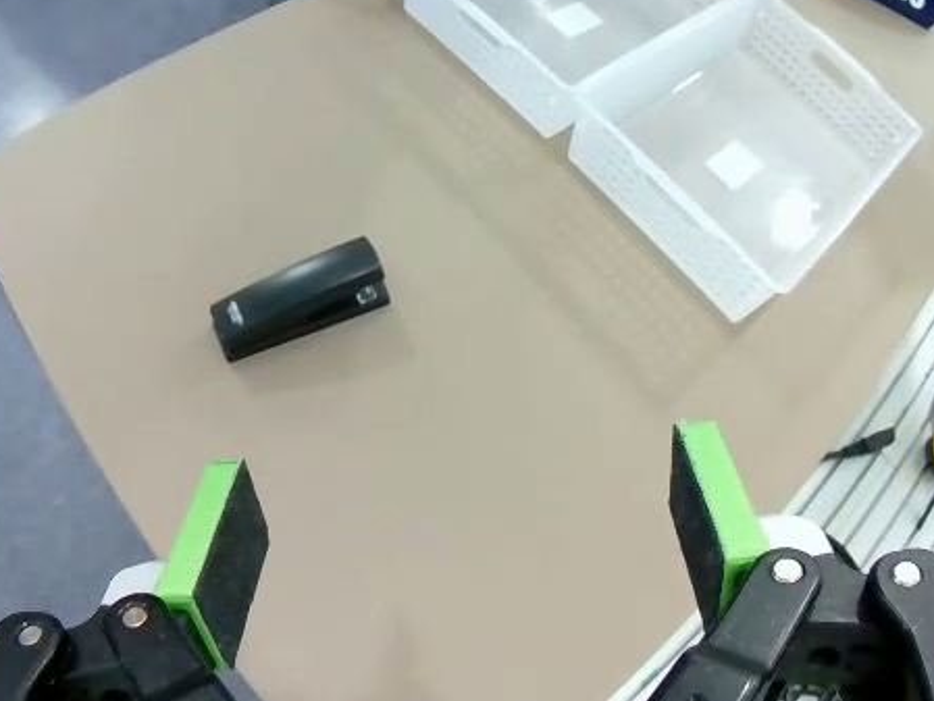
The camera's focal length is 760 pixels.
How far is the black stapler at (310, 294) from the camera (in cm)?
49.2
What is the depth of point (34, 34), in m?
1.885
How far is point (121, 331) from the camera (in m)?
0.497
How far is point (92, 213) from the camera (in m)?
0.542
